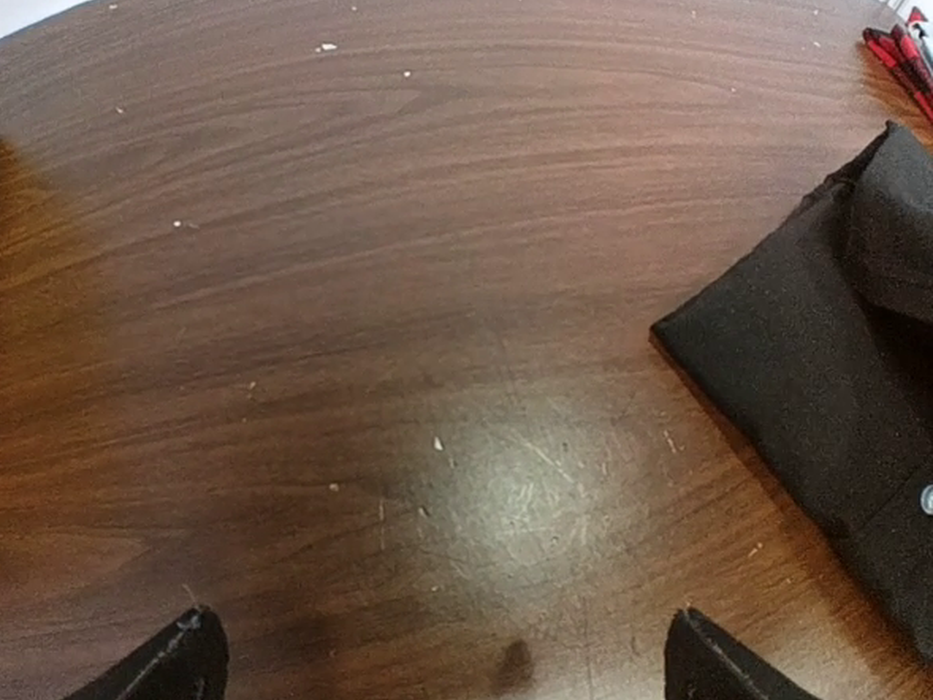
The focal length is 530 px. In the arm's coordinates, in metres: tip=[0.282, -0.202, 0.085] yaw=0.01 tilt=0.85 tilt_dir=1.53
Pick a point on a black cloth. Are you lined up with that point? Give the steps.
Black cloth: at (808, 342)
Spot straight below the gripper: (430, 625)
Error right in the image ≈ 0.148 m
Error up in the image ≈ 0.094 m
Image right, in the arm's axes = (cos(yaw), sin(yaw)) = (cos(0.01), sin(0.01)) = (1.000, 0.010)
Image up, in the arm's axes = (-sin(yaw), cos(yaw)) = (-0.010, 1.000)
Move = error right × image right + error up × image up = 0.148 × (1.000, 0.010) + 0.094 × (-0.010, 1.000) = (0.147, 0.095) m
New position = tip + move = (0.282, -0.202) + (0.147, 0.095) = (0.429, -0.107) m
Length of the move = √(0.147² + 0.095²) = 0.175 m
Lined up (within 0.02 m)? 0.175 ≥ 0.02, so no
